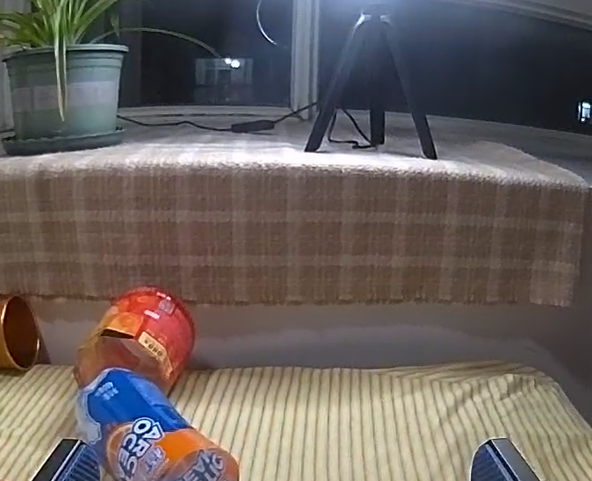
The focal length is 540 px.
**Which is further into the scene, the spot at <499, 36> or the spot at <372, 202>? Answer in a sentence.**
The spot at <499, 36> is further.

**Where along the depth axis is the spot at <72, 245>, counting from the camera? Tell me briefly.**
Around 466 mm.

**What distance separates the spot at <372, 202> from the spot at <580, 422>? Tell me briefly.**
About 269 mm apart.

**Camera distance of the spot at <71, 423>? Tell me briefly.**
Roughly 387 mm.

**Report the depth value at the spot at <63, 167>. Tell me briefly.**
Estimated at 451 mm.

